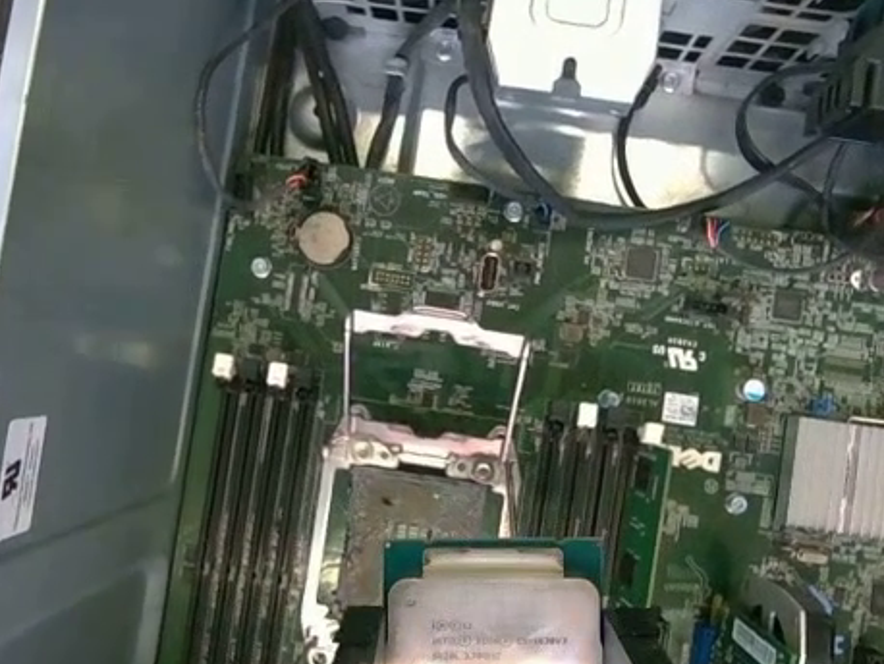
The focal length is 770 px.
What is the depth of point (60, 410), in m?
0.204
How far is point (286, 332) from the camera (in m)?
0.298
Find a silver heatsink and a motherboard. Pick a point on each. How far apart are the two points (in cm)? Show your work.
Silver heatsink: pixel (844, 470), depth: about 28.1 cm
Motherboard: pixel (761, 431), depth: about 29.2 cm
Difference across the image: about 3.0 cm
Depth difference = 29.2 - 28.1 = 1.1 cm
Total distance = sqrt(difference across the image^2 + depth difference^2) = sqrt(3.0^2 + 1.1^2) = 3.2 cm
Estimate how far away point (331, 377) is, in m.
0.297
